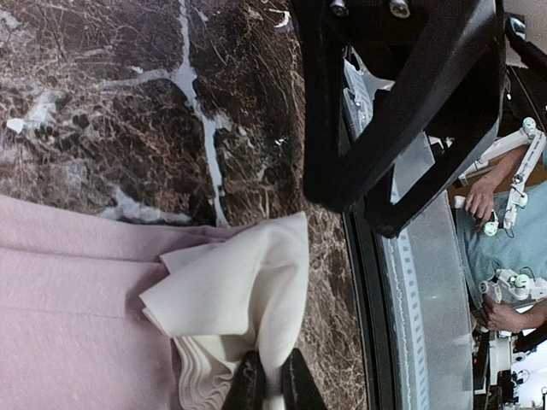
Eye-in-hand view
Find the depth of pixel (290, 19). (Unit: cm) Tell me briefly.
Approximately 23.8 centimeters.
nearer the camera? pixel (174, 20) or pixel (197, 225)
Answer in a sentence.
That would be pixel (197, 225).
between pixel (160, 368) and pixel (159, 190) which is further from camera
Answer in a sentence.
Pixel (159, 190), it's more distant.
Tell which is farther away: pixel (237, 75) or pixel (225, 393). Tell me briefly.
pixel (237, 75)
